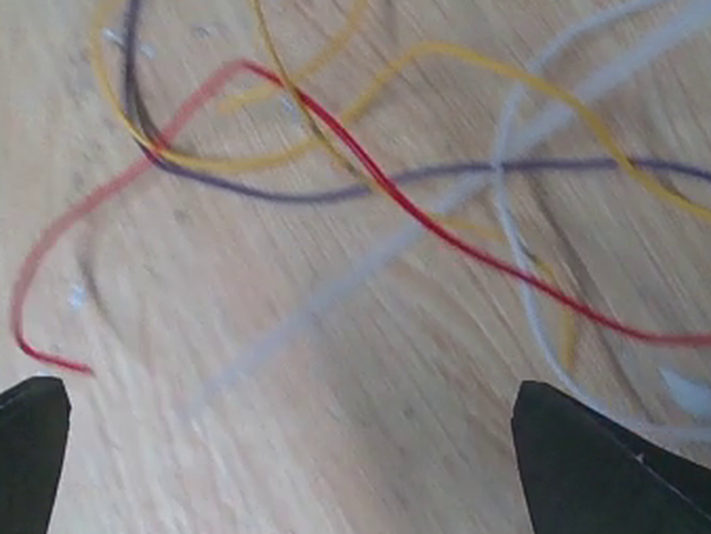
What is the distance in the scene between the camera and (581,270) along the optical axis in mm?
210

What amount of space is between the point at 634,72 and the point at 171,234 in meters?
0.131

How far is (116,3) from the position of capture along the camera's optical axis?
0.827ft

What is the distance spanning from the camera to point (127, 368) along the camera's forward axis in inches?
9.05

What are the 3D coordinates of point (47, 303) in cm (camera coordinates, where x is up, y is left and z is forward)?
(-1.1, 9.1, 23.9)

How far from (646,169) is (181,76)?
0.432ft

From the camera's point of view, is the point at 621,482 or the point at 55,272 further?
the point at 55,272

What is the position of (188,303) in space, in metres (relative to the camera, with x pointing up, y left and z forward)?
(-0.010, 0.047, 0.230)

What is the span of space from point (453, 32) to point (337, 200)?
55mm

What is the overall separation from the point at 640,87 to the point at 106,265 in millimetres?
153

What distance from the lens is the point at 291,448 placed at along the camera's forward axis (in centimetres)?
21.6

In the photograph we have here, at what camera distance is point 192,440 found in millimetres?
222

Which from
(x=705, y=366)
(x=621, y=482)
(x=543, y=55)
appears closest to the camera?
(x=621, y=482)

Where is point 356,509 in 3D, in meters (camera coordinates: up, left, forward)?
(-0.062, 0.000, 0.210)

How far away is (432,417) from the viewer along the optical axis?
0.210m

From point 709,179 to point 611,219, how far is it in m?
0.025

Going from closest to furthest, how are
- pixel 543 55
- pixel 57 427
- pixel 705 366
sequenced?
pixel 57 427
pixel 705 366
pixel 543 55

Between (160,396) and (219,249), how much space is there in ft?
0.145

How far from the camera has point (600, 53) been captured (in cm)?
21.9

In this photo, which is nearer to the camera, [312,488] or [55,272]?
[312,488]

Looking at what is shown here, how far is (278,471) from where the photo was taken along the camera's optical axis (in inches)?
8.50

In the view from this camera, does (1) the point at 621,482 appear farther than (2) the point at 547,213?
No

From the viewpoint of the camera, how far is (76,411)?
0.231 m
